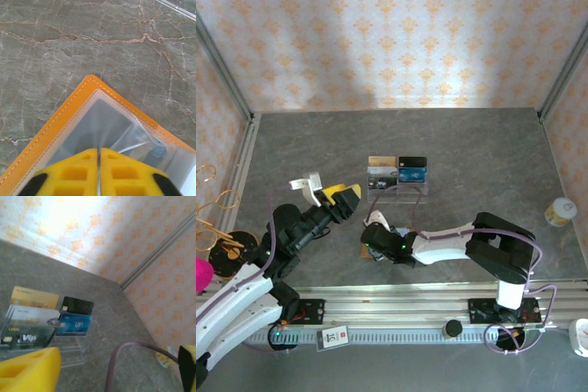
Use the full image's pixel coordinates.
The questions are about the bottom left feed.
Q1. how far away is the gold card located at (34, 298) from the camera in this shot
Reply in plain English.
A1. Maybe 29.9 cm.

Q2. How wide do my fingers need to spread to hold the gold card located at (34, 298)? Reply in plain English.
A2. Approximately 3.2 cm.

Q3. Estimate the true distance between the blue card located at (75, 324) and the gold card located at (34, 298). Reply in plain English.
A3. ~11.3 cm

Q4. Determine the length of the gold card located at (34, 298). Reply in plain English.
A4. I'd put the gold card located at (34, 298) at 8.5 cm.

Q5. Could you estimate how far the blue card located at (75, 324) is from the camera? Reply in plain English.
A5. That's 37.1 cm.

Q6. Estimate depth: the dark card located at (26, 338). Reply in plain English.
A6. Looks like 28.9 cm.

